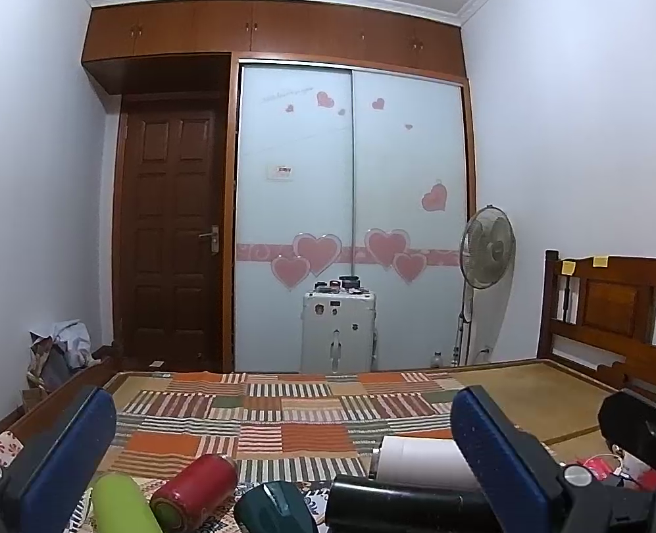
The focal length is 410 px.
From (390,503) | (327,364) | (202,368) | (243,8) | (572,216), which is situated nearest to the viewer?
(390,503)

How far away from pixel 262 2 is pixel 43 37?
4.503 ft

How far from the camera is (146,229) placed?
2.723 metres

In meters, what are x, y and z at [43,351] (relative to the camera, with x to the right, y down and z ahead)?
(-1.379, 0.418, 1.588)

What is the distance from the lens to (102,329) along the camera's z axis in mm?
2675

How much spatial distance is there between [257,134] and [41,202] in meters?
1.303

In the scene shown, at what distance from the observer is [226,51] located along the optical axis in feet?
7.125

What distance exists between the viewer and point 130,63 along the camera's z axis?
2149 millimetres

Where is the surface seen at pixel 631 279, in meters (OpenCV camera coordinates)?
(1.162, 0.042, 1.220)

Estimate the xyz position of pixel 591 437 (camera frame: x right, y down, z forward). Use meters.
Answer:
(0.762, 0.471, 0.891)

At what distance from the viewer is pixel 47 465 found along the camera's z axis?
65 millimetres

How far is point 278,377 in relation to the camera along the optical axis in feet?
4.885

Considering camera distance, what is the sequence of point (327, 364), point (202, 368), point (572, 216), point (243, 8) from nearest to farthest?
point (572, 216), point (327, 364), point (243, 8), point (202, 368)

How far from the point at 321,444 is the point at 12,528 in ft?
3.235

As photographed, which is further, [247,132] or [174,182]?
[174,182]

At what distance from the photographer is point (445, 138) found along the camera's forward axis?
2468 mm

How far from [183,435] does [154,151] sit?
2374 millimetres

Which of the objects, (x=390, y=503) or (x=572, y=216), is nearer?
(x=390, y=503)

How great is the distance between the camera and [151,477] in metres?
0.722

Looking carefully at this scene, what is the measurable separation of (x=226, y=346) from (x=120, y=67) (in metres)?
1.947

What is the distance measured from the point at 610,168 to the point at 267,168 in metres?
1.814

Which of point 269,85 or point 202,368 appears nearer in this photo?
point 269,85

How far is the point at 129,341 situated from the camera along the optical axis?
2728mm
